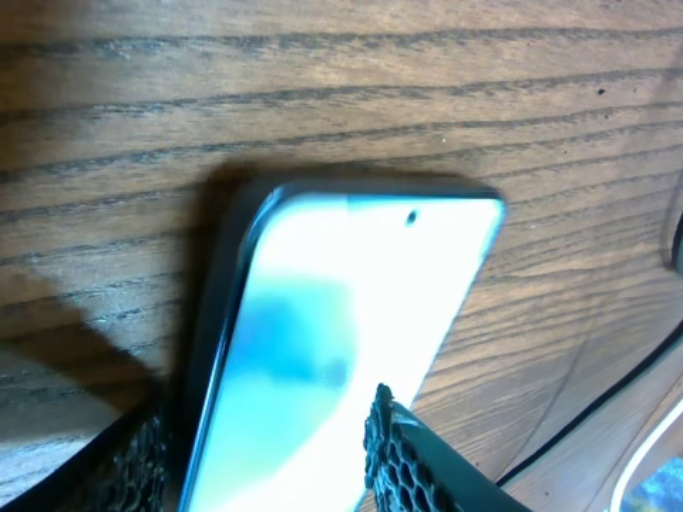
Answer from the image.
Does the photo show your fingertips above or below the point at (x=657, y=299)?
below
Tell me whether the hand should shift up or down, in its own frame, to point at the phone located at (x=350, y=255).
up
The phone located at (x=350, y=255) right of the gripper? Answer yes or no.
yes
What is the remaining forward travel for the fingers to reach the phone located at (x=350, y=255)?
11 mm
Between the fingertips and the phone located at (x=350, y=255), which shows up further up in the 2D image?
the phone located at (x=350, y=255)
